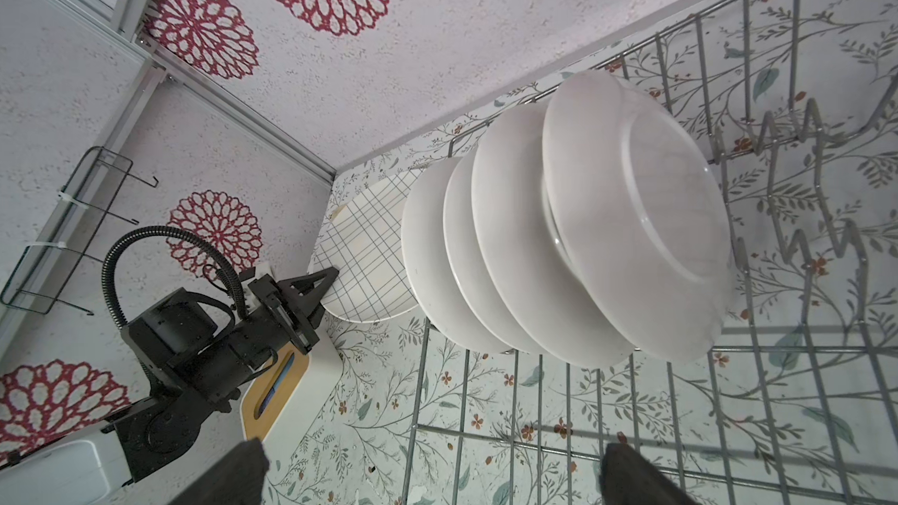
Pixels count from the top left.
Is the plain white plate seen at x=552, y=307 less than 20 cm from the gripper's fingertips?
yes
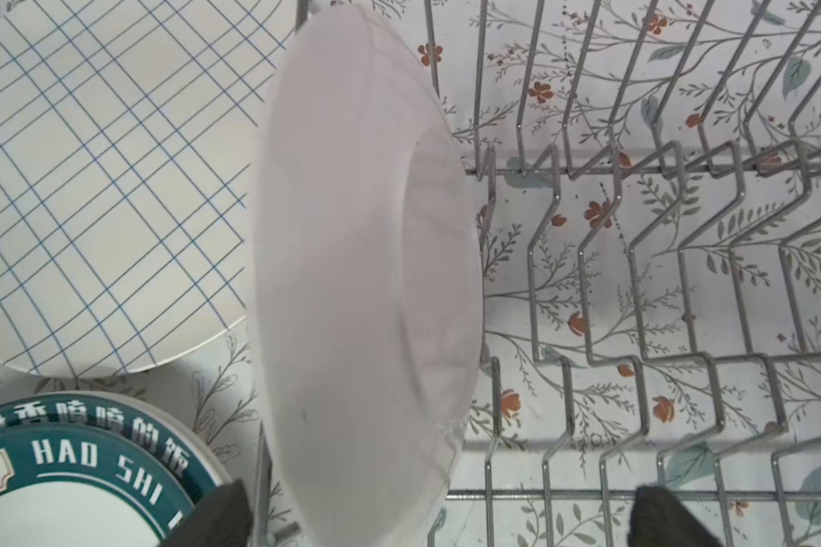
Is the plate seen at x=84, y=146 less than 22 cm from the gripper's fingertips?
no
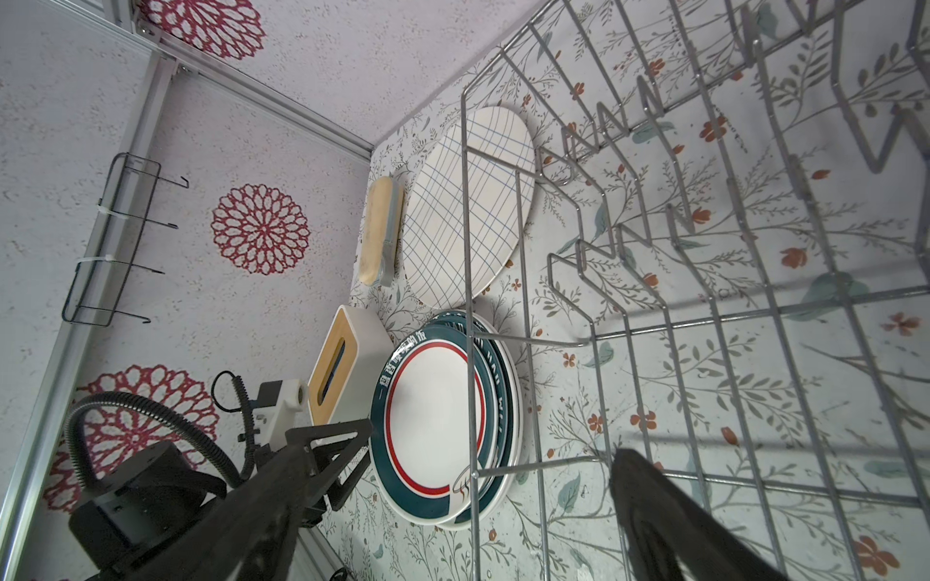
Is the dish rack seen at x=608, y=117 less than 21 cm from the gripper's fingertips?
no
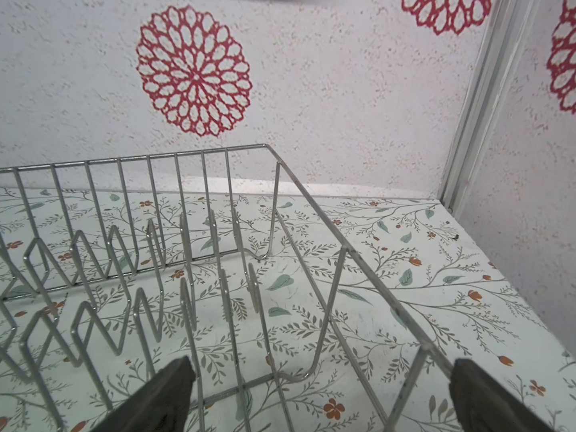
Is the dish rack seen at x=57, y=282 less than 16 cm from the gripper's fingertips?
no
